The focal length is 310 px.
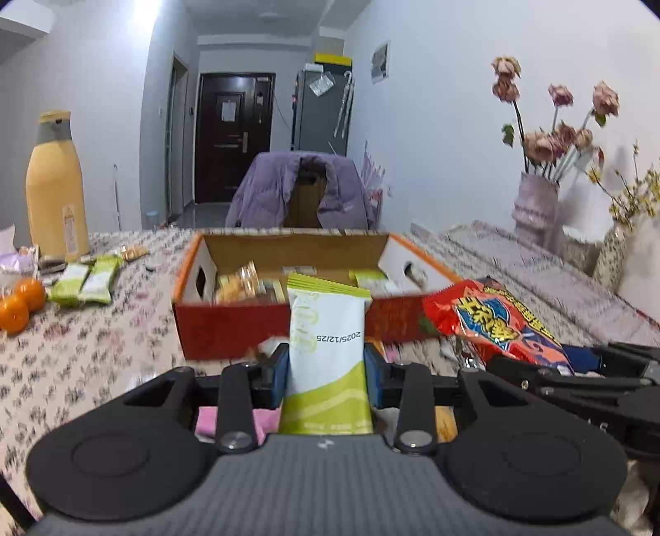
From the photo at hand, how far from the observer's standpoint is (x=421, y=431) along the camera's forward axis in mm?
61

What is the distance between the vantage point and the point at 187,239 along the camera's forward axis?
646 millimetres

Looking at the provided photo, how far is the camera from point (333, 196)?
1.274m

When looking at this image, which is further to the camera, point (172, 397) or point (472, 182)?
point (472, 182)

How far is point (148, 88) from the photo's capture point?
2.071 m

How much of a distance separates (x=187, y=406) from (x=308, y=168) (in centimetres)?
126.8

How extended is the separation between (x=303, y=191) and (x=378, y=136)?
126.7 centimetres

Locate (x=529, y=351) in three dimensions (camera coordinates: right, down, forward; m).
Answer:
(0.133, 0.050, 0.167)

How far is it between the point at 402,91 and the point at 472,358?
2.048 metres

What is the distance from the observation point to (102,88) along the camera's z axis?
181.5 centimetres

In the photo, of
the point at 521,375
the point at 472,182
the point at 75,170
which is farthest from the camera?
the point at 472,182

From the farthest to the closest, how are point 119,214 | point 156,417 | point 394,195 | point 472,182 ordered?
1. point 119,214
2. point 394,195
3. point 472,182
4. point 156,417

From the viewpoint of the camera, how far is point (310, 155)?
3.998ft

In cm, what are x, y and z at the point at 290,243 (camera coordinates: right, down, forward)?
(-5.9, -5.2, 49.9)

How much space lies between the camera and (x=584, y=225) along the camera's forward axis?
2.103 feet

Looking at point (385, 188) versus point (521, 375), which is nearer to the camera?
point (521, 375)

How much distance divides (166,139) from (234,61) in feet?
6.287

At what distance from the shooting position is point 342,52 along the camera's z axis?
307.5 cm

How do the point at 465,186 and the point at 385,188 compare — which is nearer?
the point at 465,186

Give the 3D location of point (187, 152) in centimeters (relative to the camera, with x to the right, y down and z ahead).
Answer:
(-203.7, -179.2, 393.9)

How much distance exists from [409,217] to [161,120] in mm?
2759

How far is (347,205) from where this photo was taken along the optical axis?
1.301 meters

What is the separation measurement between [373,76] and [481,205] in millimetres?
1766
